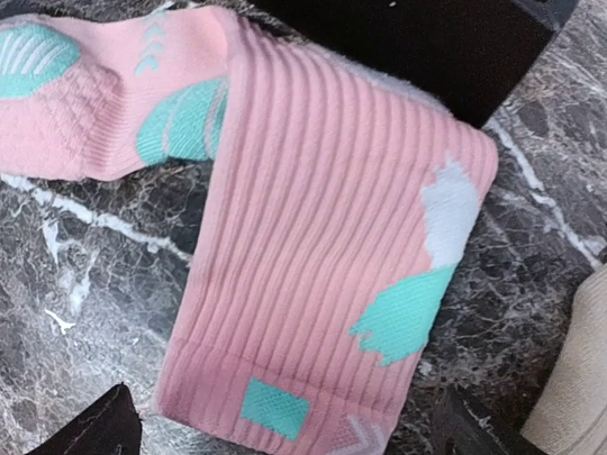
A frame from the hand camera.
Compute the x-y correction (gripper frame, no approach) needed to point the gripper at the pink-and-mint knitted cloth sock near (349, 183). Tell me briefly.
Move 1.7 cm right and 5.0 cm up.
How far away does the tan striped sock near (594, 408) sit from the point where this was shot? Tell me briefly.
Its depth is about 9.4 cm.
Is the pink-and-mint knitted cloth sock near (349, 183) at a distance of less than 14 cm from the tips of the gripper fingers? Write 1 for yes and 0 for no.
1
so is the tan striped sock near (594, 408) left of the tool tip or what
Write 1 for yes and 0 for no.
0
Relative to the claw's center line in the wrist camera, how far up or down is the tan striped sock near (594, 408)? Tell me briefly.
Approximately 1.4 cm down.
